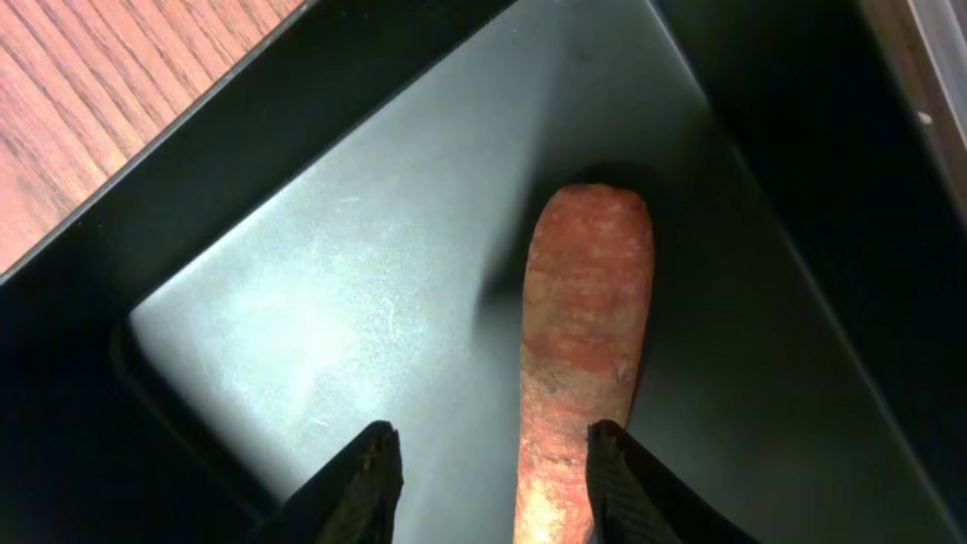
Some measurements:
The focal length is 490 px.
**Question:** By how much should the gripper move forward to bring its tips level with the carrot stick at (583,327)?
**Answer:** 1.3 cm ahead.

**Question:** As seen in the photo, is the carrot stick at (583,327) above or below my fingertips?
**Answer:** In the photo, the carrot stick at (583,327) is above the fingertips.

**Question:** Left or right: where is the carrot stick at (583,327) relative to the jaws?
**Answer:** Pretty sure it's right.

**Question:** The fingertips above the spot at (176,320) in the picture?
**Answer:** No.

